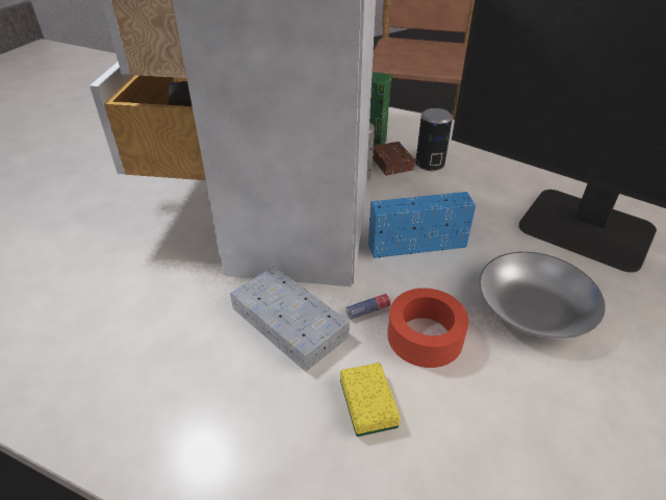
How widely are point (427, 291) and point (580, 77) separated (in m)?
0.438

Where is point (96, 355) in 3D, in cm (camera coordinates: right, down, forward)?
(-35.0, 15.6, 76.5)

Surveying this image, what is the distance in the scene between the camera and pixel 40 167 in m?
1.162

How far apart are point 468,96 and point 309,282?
472 mm

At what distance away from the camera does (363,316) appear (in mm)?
824

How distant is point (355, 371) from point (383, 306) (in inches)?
5.74

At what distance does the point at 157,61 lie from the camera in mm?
684

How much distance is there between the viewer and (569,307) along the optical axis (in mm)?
831

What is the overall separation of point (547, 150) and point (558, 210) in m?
0.136

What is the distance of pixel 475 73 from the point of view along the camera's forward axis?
3.135 ft

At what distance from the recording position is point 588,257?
3.045 ft

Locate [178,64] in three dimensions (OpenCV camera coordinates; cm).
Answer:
(-20.4, -24.5, 68.2)

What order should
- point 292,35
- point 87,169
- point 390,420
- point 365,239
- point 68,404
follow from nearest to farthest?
point 292,35
point 390,420
point 68,404
point 365,239
point 87,169

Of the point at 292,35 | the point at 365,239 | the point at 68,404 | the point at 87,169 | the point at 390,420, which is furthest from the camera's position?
the point at 87,169

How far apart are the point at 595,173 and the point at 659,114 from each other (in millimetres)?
141

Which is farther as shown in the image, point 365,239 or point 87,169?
point 87,169

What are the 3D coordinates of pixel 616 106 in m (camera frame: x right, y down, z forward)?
(0.462, -0.233, 0.843)

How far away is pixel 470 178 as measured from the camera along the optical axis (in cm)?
112.7

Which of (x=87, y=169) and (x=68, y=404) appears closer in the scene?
(x=68, y=404)

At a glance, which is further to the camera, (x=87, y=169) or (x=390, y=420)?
(x=87, y=169)

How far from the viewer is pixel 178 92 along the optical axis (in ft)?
2.719

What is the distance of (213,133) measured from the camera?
2.347 feet

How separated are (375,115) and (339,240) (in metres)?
0.456
